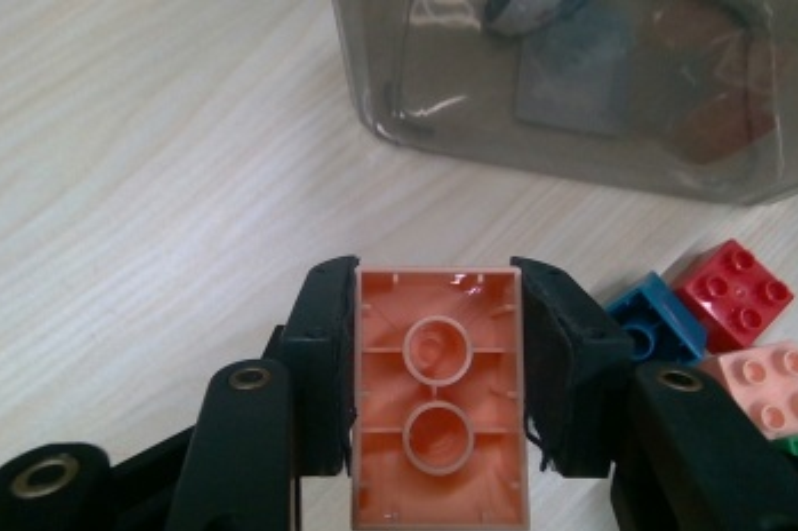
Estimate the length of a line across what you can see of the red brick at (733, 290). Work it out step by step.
Physical size ≈ 3.3 cm
Endpoints: (703, 322), (761, 263)
Size in pixels = √((761 − 703)² + (322 − 263)²) = 83 px
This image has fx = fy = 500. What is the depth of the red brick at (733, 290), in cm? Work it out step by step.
Depth = focal length × physical size / size in pixels = 500 × 3.3 / 83 = 19.9 cm
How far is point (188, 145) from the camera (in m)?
0.217
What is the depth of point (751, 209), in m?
0.220
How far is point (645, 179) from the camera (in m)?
0.218
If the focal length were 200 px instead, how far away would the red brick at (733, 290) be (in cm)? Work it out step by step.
Depth = focal length × physical size / size in pixels = 200 × 3.3 / 83 = 8.0 cm
